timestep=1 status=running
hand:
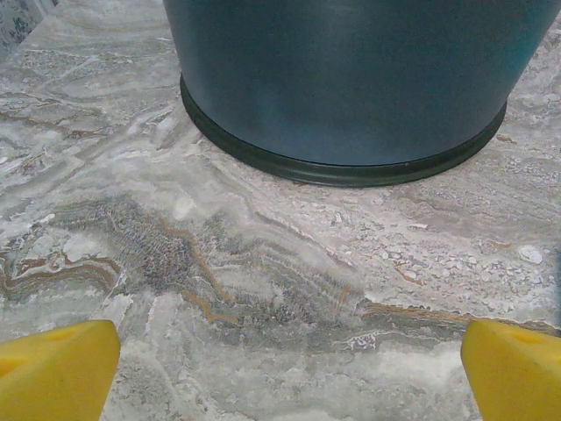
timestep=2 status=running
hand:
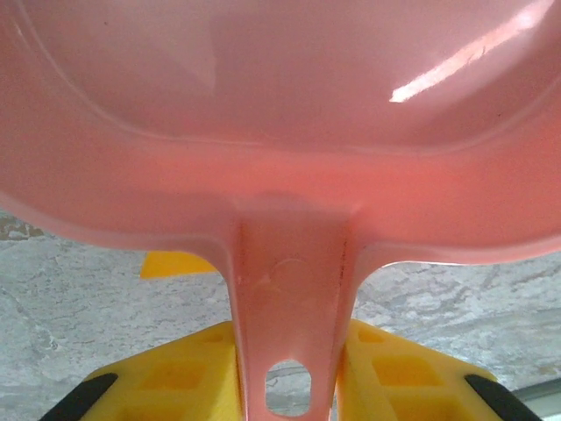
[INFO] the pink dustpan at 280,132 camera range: 8cm.
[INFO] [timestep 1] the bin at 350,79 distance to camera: 14cm.
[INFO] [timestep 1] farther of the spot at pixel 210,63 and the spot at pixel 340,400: The spot at pixel 210,63.
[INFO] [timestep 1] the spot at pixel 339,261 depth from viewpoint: 17cm.
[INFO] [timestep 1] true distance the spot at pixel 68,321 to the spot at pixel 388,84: 17cm.
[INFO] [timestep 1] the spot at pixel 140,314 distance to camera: 15cm.
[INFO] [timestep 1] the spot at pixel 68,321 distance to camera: 15cm.
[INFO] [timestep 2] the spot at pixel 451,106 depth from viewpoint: 8cm.
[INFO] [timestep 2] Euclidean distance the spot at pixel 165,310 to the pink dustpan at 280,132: 9cm.
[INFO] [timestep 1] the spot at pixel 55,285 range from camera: 16cm.
